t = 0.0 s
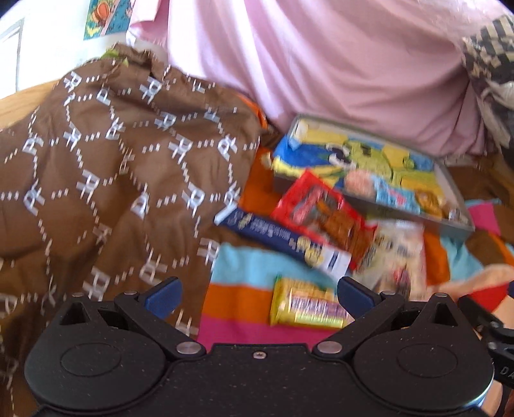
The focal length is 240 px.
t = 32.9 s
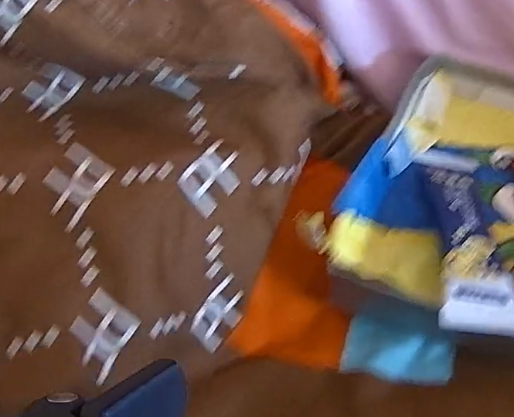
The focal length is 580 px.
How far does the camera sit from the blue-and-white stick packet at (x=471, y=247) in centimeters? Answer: 30.1
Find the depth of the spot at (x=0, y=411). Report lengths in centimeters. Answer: 21.6
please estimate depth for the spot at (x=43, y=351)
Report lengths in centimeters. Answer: 23.6
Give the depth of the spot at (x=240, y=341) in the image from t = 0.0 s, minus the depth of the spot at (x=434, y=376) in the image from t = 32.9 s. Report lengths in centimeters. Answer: -7.4
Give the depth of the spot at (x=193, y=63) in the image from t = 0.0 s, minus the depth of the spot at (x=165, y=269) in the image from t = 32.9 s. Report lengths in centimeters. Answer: 14.9
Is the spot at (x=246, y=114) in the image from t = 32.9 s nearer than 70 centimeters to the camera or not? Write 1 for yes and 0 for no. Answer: 1
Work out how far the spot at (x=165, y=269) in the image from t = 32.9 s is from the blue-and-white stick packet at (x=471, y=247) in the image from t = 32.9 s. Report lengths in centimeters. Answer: 16.3
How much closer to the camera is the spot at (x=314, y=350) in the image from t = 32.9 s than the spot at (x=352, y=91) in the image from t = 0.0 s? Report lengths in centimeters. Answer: 13.4
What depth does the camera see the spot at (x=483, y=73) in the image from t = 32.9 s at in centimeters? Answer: 43.7
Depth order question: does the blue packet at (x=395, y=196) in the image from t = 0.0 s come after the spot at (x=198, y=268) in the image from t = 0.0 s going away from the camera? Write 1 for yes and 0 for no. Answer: 1
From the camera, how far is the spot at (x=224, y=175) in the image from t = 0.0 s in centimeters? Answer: 31.9
